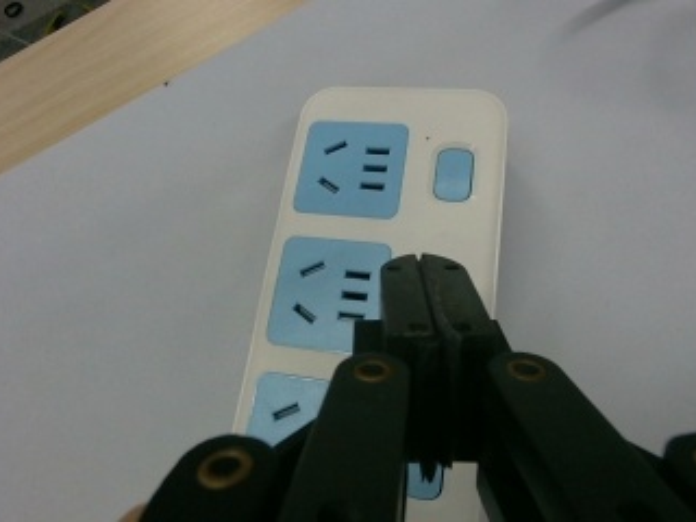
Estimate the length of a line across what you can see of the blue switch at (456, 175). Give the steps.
Actual size ~ 1.2 cm
Endpoints: (436, 175), (473, 175)
Apparent size = 473 - 436 = 37 px
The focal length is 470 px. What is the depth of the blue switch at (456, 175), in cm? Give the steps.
Depth = focal length * actual size / apparent size = 470 * 1.2 / 37 = 15.2 cm
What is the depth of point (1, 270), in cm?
20.0
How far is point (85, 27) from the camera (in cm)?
27.5
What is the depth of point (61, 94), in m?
0.260
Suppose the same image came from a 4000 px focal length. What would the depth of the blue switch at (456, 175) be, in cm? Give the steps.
Depth = focal length * actual size / apparent size = 4000 * 1.2 / 37 = 129.7 cm
